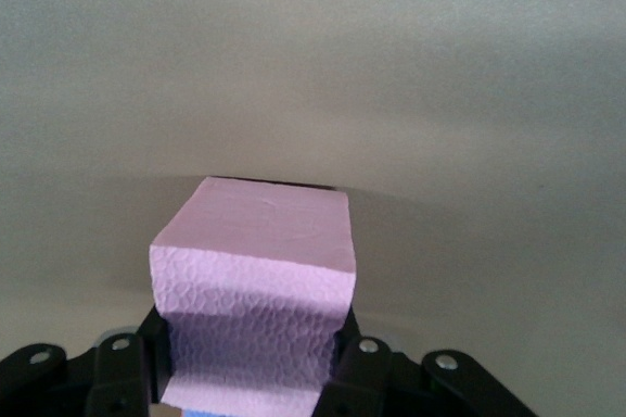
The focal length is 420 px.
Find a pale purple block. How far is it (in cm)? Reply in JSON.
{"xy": [253, 262], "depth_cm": 11.8}
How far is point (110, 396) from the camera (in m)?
0.086
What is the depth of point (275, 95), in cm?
16.4
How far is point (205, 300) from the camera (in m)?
0.123
